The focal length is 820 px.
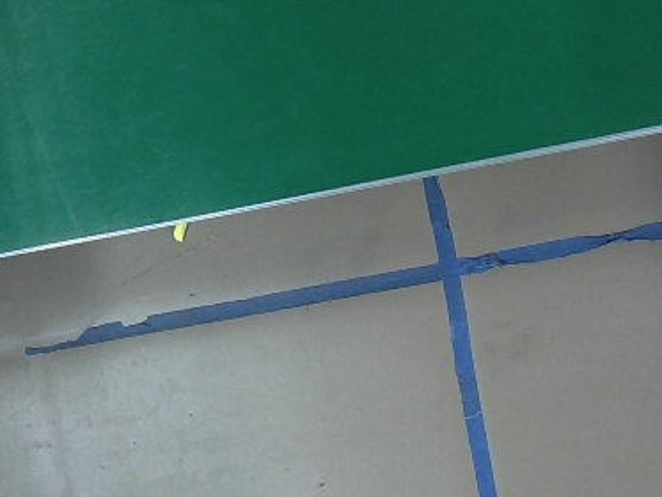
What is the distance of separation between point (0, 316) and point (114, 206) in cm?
13.4

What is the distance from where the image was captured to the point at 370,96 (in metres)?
0.40

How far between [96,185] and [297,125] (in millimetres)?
103

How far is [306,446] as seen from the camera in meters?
0.48

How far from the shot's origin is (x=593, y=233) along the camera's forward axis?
0.46 meters

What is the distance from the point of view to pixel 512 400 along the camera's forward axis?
18.35 inches

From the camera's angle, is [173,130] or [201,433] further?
[201,433]

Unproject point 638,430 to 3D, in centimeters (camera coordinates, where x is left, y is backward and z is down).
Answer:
(-17.7, -46.1, 10.4)

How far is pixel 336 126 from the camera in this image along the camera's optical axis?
399 millimetres

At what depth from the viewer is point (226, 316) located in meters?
0.48

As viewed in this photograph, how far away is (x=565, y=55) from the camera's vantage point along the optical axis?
0.39m

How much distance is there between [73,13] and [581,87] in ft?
0.80

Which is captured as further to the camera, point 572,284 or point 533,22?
point 572,284

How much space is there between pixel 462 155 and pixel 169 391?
22.2 cm

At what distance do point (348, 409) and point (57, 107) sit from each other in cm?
22.5

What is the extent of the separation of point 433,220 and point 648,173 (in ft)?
0.40

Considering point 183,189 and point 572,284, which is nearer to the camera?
point 183,189

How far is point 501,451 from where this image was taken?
18.39 inches

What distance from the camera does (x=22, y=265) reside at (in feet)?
1.60

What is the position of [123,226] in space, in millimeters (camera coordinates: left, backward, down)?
(102, -408, -11)

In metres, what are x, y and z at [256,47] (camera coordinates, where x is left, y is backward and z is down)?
(0.035, -0.403, -0.096)
